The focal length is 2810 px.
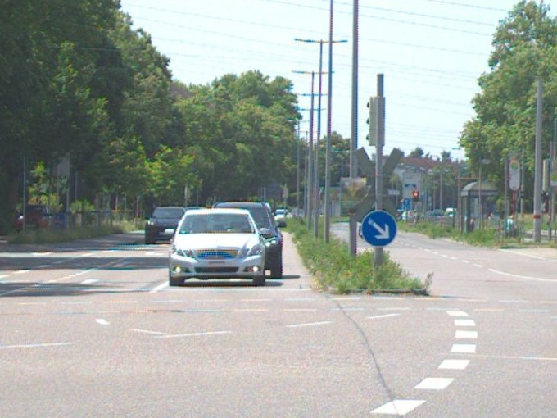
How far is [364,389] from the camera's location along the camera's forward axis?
2267 centimetres

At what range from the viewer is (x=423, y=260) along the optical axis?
45894mm

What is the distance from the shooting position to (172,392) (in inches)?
874

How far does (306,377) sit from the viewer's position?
80.3ft

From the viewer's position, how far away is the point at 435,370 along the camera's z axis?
84.4 ft

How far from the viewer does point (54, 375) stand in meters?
24.3
